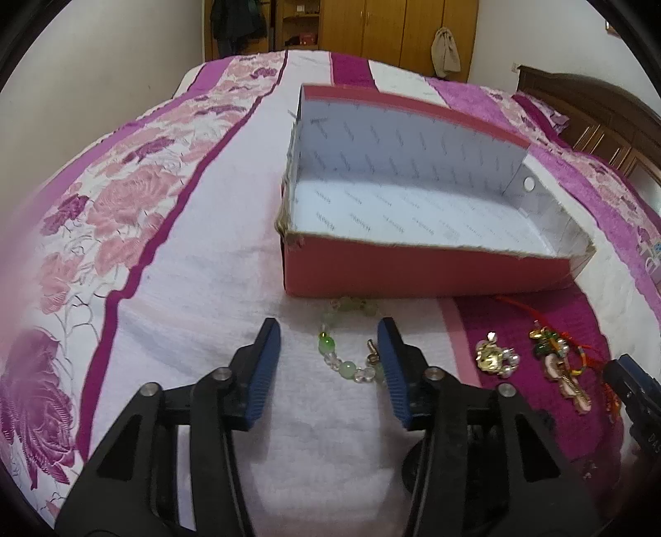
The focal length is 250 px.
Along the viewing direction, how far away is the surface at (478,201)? about 23.9 cm
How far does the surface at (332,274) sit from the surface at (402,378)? about 6.2 cm
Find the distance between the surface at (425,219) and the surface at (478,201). about 9.9 cm
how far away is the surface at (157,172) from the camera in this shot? about 22.4 cm
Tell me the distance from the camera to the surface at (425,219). about 20.0 cm
